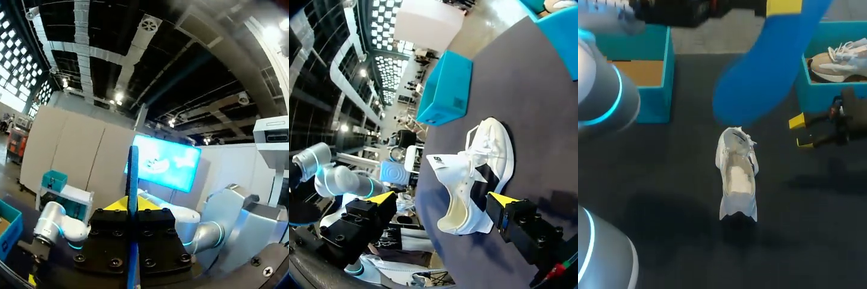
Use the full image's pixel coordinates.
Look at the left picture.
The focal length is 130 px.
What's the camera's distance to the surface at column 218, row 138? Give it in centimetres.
Approx. 788.9cm.
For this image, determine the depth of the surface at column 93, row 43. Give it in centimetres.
Approx. 374.2cm.
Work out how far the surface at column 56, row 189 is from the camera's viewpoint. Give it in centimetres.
Approx. 124.9cm.
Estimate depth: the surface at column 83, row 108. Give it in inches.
Approx. 322.2in.
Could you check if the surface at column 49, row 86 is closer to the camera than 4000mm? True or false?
False.
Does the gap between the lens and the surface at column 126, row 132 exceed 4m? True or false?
False.
